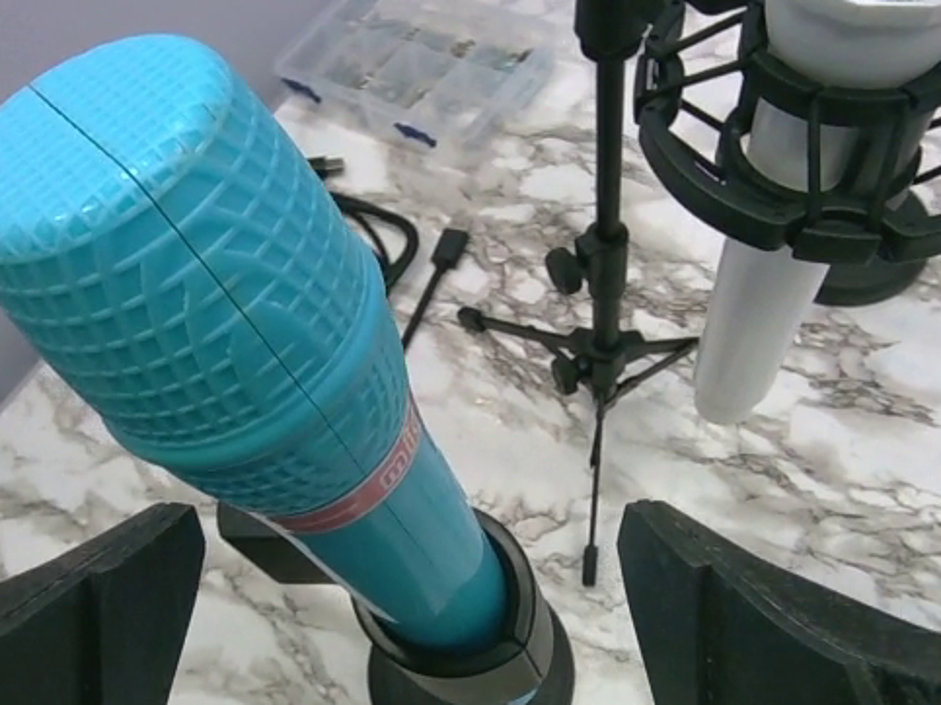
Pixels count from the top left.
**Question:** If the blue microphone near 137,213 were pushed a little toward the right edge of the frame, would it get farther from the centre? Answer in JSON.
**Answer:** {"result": "no"}

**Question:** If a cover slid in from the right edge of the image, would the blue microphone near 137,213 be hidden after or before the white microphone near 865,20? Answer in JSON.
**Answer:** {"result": "after"}

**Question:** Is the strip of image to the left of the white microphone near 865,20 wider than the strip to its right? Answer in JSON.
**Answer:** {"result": "yes"}

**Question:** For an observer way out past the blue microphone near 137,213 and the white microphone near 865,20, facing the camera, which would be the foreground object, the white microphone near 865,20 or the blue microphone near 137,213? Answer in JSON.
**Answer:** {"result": "the white microphone"}

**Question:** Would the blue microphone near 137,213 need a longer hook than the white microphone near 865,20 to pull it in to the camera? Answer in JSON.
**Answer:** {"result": "no"}

